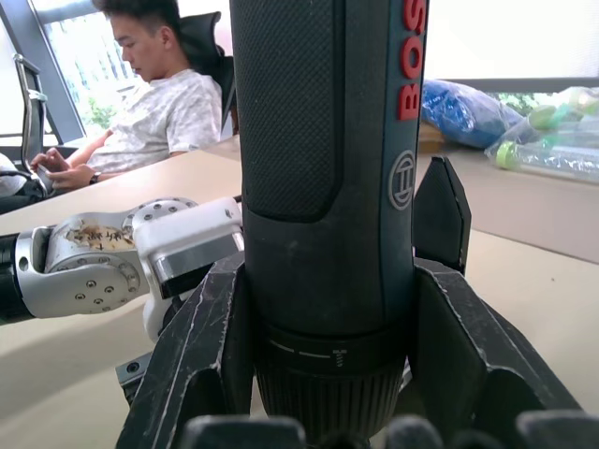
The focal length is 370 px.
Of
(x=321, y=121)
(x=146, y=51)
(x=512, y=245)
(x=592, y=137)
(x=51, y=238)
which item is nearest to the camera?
(x=321, y=121)

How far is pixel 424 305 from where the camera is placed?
77 millimetres

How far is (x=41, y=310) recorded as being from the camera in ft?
0.758

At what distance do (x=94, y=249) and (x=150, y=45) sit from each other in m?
1.019

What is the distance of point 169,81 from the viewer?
1.081 metres

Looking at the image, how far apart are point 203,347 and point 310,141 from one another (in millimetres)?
38

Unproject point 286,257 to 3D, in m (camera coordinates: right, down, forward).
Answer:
(-0.002, 0.007, 0.070)

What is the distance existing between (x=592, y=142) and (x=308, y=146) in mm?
557

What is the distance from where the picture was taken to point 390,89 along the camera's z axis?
0.062 m

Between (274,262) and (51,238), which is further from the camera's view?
(51,238)

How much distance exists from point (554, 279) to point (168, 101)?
102.8cm

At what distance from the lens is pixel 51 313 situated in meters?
0.236

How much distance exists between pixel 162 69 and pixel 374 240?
47.63 inches

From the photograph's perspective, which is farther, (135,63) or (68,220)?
(135,63)

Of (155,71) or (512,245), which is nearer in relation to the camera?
(512,245)

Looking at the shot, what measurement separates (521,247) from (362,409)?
311 millimetres

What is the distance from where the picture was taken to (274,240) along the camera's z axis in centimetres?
7.1

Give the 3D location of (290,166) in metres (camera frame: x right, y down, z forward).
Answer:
(-0.001, -0.009, 0.065)

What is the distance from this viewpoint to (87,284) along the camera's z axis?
0.232 m

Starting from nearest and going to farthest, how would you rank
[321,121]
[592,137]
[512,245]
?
[321,121] → [512,245] → [592,137]

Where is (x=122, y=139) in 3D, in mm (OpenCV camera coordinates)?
(-527, -238, 1094)

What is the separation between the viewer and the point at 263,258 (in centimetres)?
7.4

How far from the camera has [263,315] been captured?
7.9 centimetres
